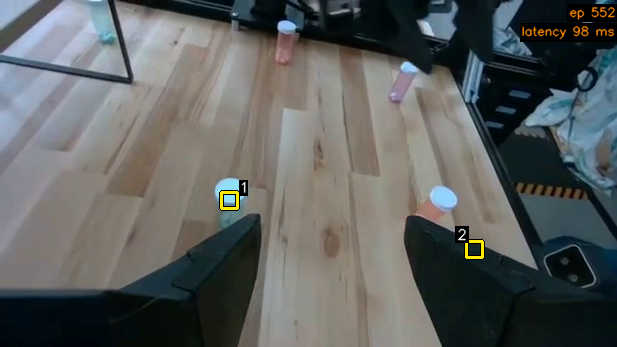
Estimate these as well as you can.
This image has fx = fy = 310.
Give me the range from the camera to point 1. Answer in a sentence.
Point 1 sits 265 mm from the camera.
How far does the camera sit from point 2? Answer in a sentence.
Point 2 is at a depth of 79 mm.
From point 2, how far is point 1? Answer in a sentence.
distance from point 2 to point 1 is roughly 216 mm
